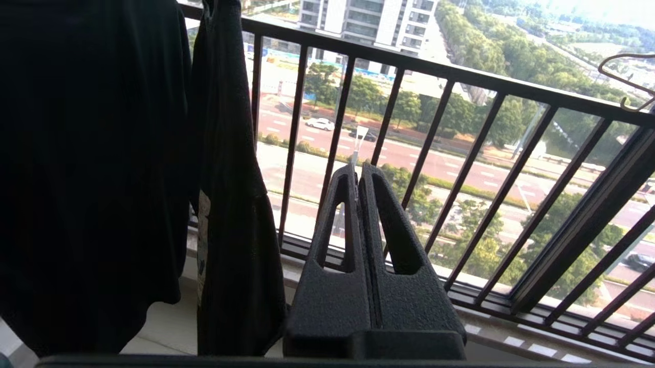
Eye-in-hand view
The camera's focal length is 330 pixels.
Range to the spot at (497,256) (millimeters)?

1143 millimeters

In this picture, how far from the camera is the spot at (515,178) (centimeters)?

96.4 centimeters

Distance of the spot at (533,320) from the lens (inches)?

47.2 inches

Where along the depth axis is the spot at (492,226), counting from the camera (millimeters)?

1080 millimeters

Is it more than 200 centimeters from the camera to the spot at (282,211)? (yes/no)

No

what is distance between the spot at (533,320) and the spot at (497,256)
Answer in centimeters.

30.3 centimeters

